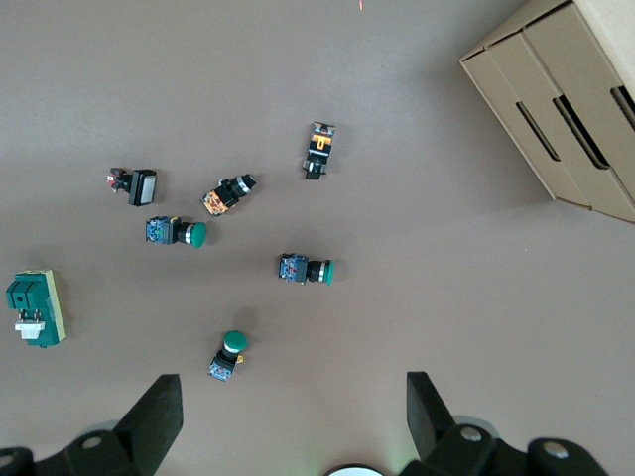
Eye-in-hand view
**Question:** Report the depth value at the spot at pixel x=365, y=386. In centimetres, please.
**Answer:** 64.4 centimetres.

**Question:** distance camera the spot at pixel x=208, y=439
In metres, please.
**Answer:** 0.685 metres.

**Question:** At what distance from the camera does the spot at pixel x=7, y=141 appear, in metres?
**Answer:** 0.548 metres.

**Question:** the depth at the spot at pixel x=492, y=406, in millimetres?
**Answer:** 647 millimetres.

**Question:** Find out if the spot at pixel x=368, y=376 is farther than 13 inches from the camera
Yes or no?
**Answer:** Yes.

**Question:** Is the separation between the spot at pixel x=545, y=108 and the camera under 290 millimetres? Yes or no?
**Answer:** No.

